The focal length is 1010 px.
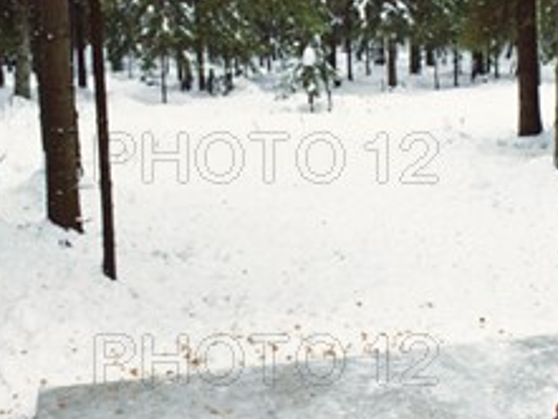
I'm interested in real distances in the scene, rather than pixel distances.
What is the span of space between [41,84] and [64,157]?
739mm

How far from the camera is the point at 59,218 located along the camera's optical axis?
10.2m

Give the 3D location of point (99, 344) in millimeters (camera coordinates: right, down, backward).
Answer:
(-1390, 1055, -7961)

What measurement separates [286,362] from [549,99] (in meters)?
24.6

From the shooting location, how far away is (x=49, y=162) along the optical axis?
1010 centimetres

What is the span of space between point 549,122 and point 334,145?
6.48m

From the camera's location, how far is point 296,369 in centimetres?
724

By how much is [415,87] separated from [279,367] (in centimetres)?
3658

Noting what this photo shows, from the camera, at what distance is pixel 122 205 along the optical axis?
13.3 m

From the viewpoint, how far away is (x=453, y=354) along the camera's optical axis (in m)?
7.36

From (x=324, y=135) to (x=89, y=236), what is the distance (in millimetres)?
10070

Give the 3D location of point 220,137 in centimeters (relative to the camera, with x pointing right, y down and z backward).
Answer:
(-114, -144, -2028)

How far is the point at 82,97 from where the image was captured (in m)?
32.1

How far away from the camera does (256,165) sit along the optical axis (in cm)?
1715

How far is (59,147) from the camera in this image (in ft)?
32.9

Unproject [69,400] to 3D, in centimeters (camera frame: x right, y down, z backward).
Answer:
(-138, 126, -677)

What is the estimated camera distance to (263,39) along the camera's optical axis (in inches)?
1499
